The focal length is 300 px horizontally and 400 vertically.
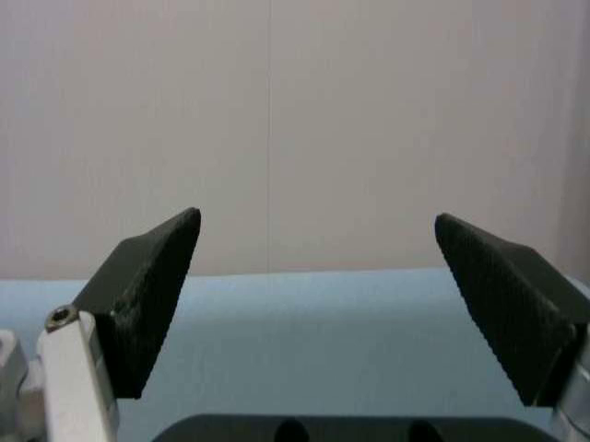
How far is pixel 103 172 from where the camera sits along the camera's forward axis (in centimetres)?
56.9

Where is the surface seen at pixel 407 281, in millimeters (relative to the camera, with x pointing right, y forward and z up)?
(210, 544, -80)

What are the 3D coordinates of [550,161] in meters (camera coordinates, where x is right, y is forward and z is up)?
(0.586, 0.669, 0.104)

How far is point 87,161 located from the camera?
56.0 centimetres

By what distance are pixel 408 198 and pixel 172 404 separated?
0.551 metres

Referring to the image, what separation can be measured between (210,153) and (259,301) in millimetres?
240

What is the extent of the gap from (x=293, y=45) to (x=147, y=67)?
27.0 centimetres

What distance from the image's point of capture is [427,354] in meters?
0.534

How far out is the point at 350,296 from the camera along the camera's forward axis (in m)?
0.528

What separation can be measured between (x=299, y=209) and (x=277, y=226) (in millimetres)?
53

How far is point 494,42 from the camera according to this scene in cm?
61.6

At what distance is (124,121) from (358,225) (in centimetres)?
48.7

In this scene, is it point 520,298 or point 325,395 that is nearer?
point 520,298

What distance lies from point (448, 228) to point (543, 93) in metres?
0.748

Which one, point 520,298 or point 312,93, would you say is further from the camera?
point 312,93

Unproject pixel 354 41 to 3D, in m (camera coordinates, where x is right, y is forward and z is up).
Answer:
(0.122, 0.579, 0.264)

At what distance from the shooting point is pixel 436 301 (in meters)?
0.536

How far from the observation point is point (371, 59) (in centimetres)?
59.0

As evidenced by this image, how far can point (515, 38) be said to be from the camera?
0.620 meters

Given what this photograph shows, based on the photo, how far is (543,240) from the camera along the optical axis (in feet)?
2.295
